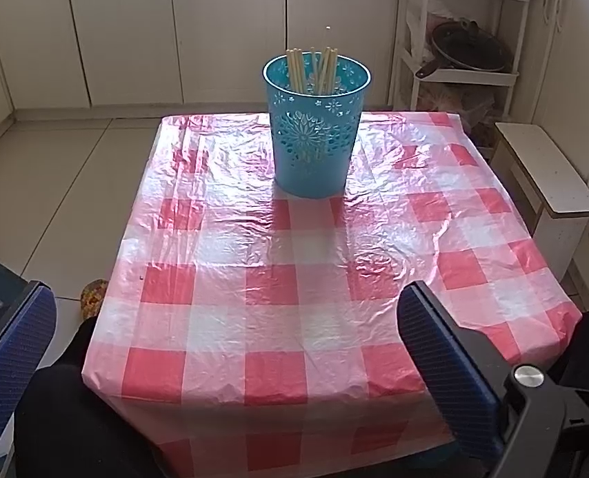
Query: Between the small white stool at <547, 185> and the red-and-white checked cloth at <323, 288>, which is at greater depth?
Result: the small white stool
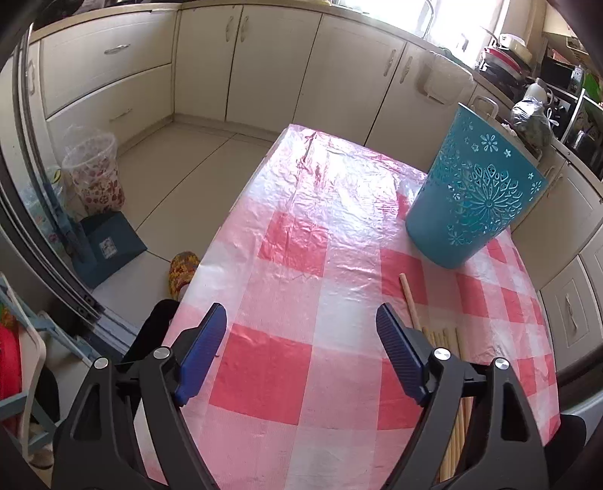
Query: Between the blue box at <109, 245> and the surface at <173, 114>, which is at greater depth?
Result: the surface at <173, 114>
